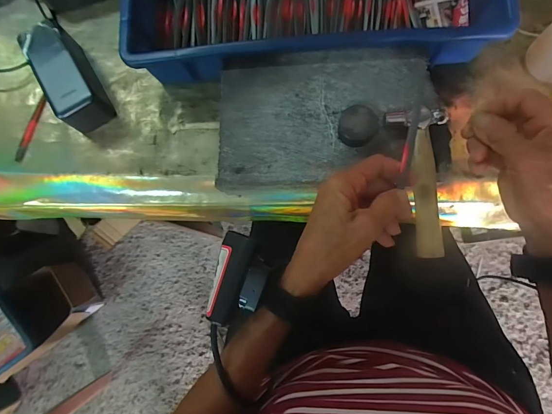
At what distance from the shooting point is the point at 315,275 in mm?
239

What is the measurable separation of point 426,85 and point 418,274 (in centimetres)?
26.0

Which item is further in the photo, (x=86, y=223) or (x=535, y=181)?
(x=86, y=223)

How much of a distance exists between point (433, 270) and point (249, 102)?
34.0cm

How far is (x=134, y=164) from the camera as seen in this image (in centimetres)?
42.3

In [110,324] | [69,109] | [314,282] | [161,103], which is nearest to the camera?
[314,282]

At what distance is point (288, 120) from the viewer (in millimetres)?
363

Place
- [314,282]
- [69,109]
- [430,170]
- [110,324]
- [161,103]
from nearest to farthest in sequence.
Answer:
[314,282] < [430,170] < [69,109] < [161,103] < [110,324]

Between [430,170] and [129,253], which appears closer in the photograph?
[430,170]

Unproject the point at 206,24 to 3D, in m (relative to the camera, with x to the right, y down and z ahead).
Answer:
(-0.085, -0.223, 0.416)

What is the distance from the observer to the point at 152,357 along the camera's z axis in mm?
909

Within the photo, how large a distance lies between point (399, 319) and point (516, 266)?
0.210 m

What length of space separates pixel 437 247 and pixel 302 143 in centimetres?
17.2

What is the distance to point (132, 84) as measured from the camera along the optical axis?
1.466 feet

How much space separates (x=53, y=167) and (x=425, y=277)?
52.5cm

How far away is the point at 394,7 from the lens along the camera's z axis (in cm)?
41.8

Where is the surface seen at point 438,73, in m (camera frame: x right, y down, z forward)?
(0.200, -0.163, 0.410)

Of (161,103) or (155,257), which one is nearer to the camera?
(161,103)

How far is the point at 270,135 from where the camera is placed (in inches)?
14.26

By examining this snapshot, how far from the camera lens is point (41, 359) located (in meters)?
0.884

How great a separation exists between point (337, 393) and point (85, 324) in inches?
35.60

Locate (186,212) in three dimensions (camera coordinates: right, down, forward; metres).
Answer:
(-0.120, 0.009, 0.445)

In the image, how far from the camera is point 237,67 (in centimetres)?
37.2
